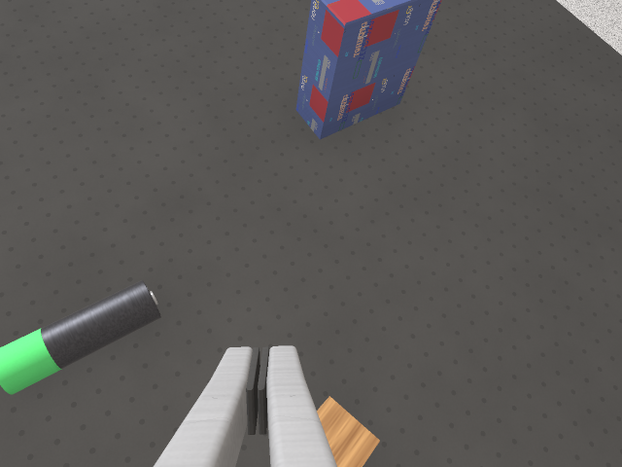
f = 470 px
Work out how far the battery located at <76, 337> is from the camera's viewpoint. About 21.1 cm
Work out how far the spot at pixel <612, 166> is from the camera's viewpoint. About 33.1 cm
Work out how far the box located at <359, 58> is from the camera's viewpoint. About 26.2 cm
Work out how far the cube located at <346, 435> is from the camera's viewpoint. About 19.8 cm
